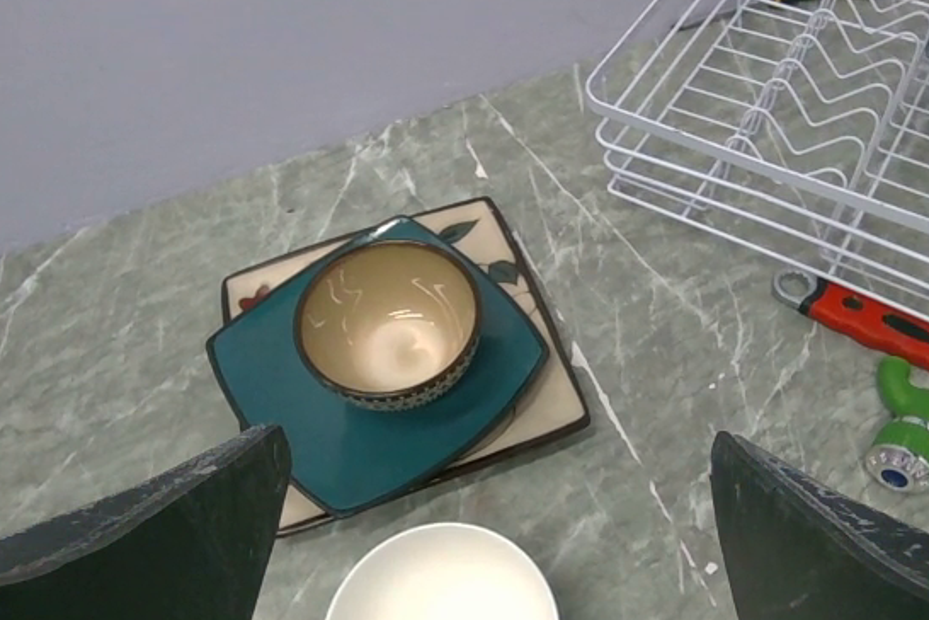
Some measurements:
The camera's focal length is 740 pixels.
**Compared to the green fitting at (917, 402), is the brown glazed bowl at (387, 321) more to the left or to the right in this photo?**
left

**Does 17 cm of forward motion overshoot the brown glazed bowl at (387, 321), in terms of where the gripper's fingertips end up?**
no

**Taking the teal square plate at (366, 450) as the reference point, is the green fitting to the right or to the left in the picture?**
right

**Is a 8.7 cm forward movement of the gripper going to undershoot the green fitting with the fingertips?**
yes

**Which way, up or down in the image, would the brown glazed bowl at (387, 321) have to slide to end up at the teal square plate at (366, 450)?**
down

